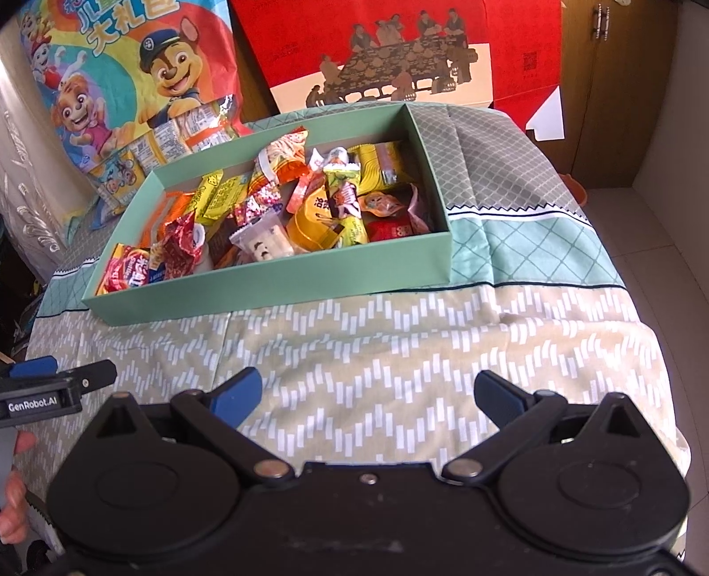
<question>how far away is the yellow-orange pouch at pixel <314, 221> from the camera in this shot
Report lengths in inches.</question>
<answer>about 10.7 inches</answer>
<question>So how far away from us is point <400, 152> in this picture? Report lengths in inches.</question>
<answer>about 14.6 inches</answer>
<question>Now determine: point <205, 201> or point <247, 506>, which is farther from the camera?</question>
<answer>point <205, 201></answer>
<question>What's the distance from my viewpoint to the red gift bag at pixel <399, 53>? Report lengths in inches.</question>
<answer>about 15.9 inches</answer>
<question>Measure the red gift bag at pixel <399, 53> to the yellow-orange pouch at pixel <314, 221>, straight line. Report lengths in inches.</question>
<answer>about 13.5 inches</answer>
